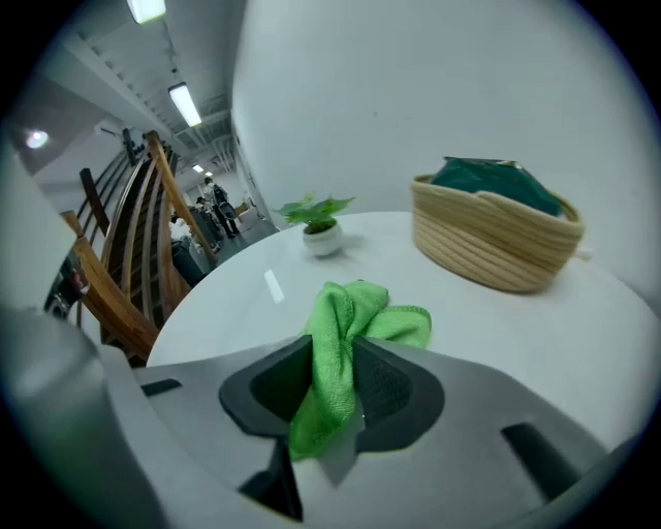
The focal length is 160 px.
**For this image, determine the depth of the spot at pixel (340,156). No need to be exact.**
19 inches

**Who's closer to the camera, the spot at pixel (419,304) or the cloth at (364,313)?**
the cloth at (364,313)

**Give the depth of the spot at pixel (313,141) relative to the camera. No need to be exact.**
22 inches

